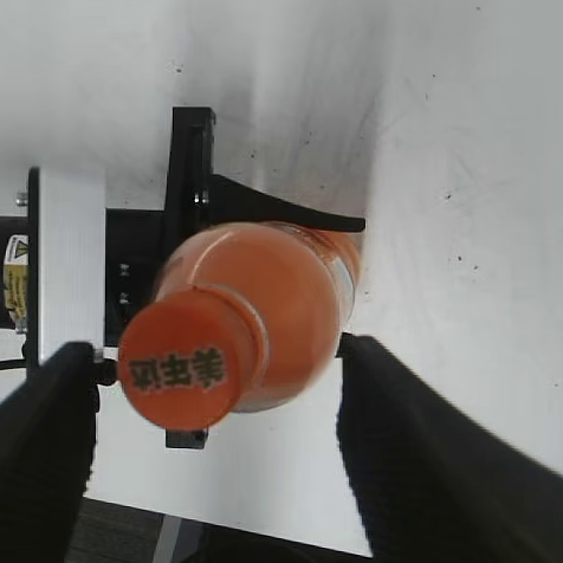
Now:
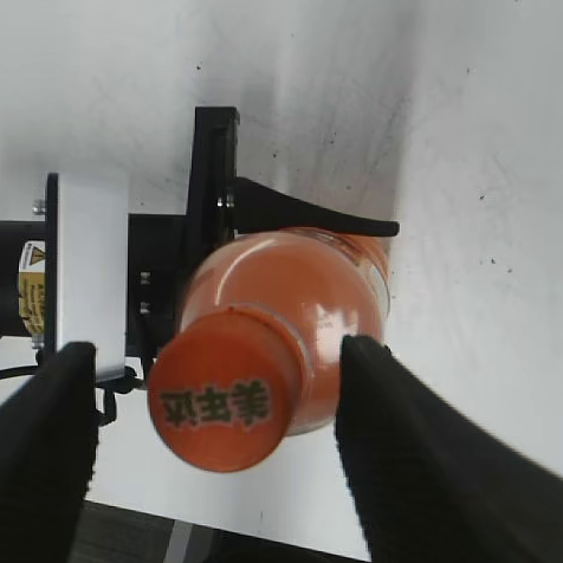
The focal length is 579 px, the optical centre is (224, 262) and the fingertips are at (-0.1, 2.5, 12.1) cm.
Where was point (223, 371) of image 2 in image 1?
[184, 340]
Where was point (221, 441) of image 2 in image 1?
[183, 402]
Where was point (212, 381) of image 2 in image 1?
[174, 349]
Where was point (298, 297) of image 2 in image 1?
[261, 281]
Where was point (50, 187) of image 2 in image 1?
[31, 180]
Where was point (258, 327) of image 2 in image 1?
[218, 303]
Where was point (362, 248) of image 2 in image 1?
[331, 243]
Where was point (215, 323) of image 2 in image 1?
[179, 298]
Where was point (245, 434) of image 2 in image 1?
[204, 396]
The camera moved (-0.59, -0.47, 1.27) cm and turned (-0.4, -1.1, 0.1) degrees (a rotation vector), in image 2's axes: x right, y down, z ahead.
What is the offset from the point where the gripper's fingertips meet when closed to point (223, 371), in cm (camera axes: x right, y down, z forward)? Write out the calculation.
Same point in image 1: (184, 340)
Lens distortion: small
Corrected for the turn = (184, 340) rotated by (0.4, 1.1, -0.1) degrees = (195, 336)
Parallax in y = 336 - 371 = -35 px
Pixels from centre = 336 - 262 = 74 px
Depth = (focal length × move down - pixels from centre × move ahead) / parallax = (579 × (-0.47) - 74 × 1.27) / (-35) = (-272.13 - 93.98) / (-35) = -366.11 / (-35) = 10.5 cm
Right of the camera = (x - centre x) × depth / focal length = (223 - 224) × 10.5 / 579 = 0.0 cm
Down from the camera = (y - centre y) × depth / focal length = (371 - 262) × 10.5 / 579 = 2.0 cm
From the fingertips = (right, down, depth) - fingertips = (0.0, 2.0, 10.5) - (-0.1, 2.5, 12.1) = (0.1, -0.5, -1.6) cm
Between the fingers? maybe
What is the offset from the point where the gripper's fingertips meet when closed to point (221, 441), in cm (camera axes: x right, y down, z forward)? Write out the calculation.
Same point in image 1: (183, 402)
Lens distortion: small
Corrected for the turn = (183, 402) rotated by (0.4, 1.1, -0.1) degrees = (194, 398)
Parallax in y = 398 - 441 = -43 px
Pixels from centre = 398 - 262 = 136 px
Depth = (focal length × move down - pixels from centre × move ahead) / parallax = (579 × (-0.47) - 136 × 1.27) / (-43) = (-272.13 - 172.72) / (-43) = -444.85 / (-43) = 10.3 cm
Right of the camera = (x - centre x) × depth / focal length = (221 - 224) × 10.3 / 579 = -0.1 cm
Down from the camera = (y - centre y) × depth / focal length = (441 - 262) × 10.3 / 579 = 3.2 cm
From the fingertips = (right, down, depth) - fingertips = (-0.1, 3.2, 10.3) - (-0.1, 2.5, 12.1) = (0.0, 0.7, -1.8) cm
Between the fingers? yes
